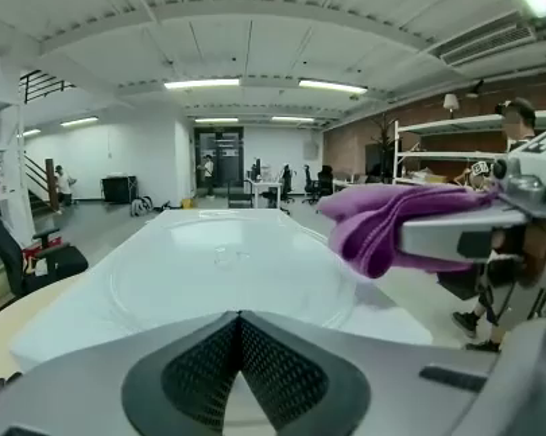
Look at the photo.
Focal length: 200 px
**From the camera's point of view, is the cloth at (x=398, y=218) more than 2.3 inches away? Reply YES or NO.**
YES.

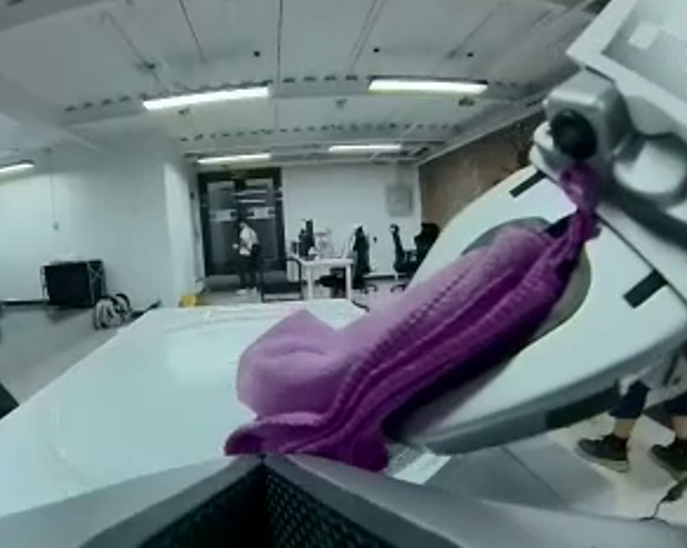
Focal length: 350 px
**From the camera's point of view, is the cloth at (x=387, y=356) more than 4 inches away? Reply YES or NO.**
YES.

